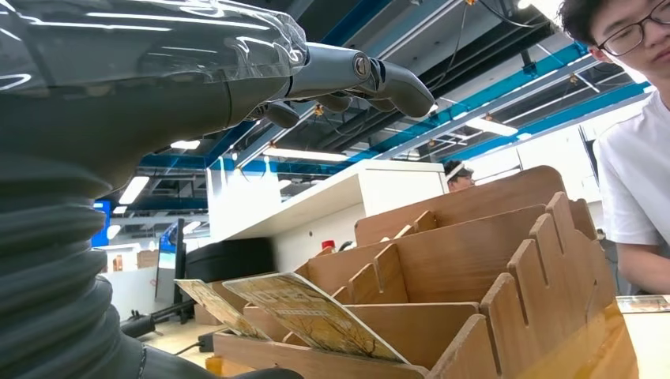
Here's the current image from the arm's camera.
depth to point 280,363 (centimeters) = 15.9
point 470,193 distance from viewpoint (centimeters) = 23.1
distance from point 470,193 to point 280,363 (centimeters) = 15.9
